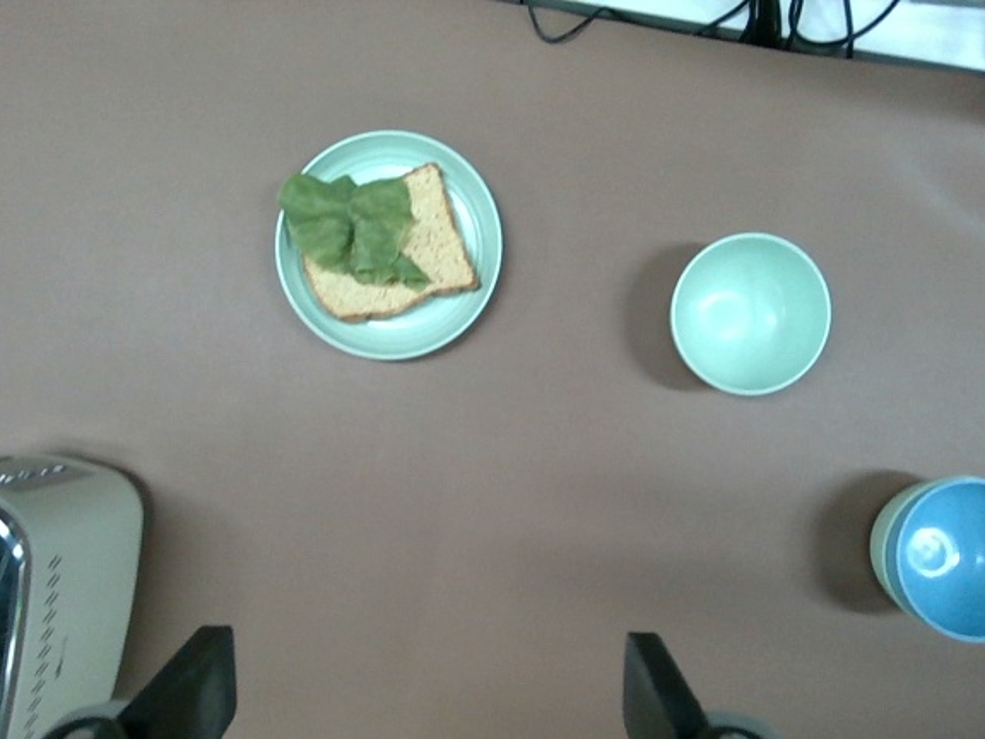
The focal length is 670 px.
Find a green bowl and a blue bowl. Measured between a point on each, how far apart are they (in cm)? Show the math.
Green bowl: at (749, 300), depth ≈ 59.8 cm
Blue bowl: at (943, 537), depth ≈ 59.5 cm
Difference in the image plane ≈ 27.8 cm
Depth difference = 59.8 − 59.5 = 0.3 cm
Straight-line distance = √(difference in the image plane² + depth difference²) = √(27.8² + 0.3²) = 27.8 cm
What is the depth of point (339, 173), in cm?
59.4
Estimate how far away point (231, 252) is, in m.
0.608
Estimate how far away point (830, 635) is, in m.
0.620
